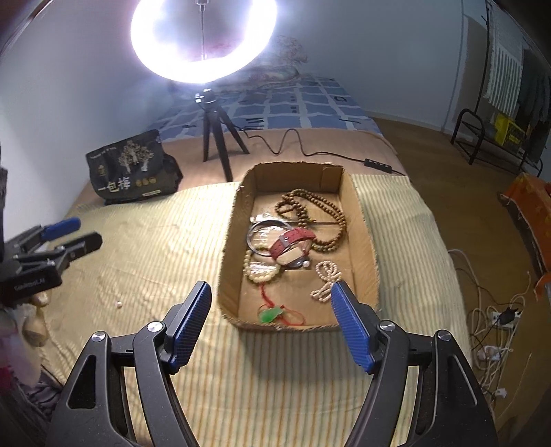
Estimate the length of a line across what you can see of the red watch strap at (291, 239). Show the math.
Actual span ≈ 5.8 cm
Edge pixels: (270, 251), (309, 230)
Span in the image = √((309 − 270)² + (251 − 230)²) = 44 px
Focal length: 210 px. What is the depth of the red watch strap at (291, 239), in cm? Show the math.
Distance = focal length × actual span ÷ span in the image = 210 × 5.8 ÷ 44 = 27.7 cm
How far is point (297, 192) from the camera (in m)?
0.374
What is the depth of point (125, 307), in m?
0.266
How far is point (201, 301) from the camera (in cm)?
9.8
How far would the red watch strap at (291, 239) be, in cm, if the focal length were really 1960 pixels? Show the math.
Distance = focal length × actual span ÷ span in the image = 1960 × 5.8 ÷ 44 = 258.4 cm
